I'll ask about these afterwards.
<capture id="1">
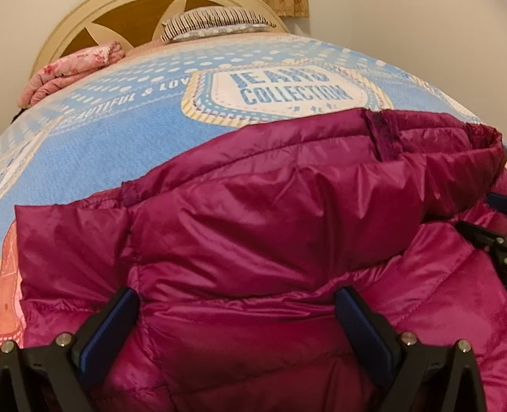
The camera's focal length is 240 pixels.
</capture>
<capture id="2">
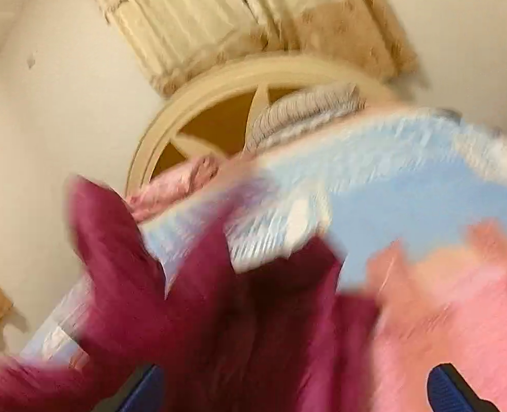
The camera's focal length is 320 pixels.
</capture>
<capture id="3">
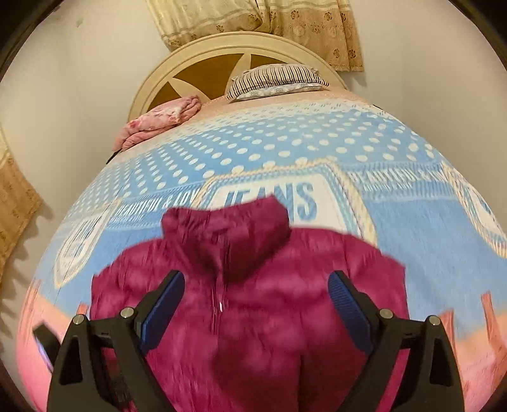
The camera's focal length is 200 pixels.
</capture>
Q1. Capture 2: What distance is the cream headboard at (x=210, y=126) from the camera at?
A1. Approximately 71.9 in.

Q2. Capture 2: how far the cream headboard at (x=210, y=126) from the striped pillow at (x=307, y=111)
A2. ~24.4 in

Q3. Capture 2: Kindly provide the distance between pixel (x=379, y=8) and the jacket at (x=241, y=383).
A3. Estimated: 72.6 in.

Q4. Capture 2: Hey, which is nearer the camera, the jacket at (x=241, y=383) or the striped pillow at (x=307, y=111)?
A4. Looks like the jacket.

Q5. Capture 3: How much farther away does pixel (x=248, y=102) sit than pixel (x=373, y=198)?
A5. Something like 25.7 in.

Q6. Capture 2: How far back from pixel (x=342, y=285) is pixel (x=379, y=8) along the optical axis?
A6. About 42.4 in.

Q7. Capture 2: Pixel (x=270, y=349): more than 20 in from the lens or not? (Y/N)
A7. N.

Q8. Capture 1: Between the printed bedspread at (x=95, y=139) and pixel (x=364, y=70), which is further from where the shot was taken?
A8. Pixel (x=364, y=70) is more distant.

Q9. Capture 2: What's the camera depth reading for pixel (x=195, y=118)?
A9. Depth: 71.7 in.

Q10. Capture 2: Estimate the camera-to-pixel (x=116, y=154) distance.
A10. Somewhere near 81.0 in.

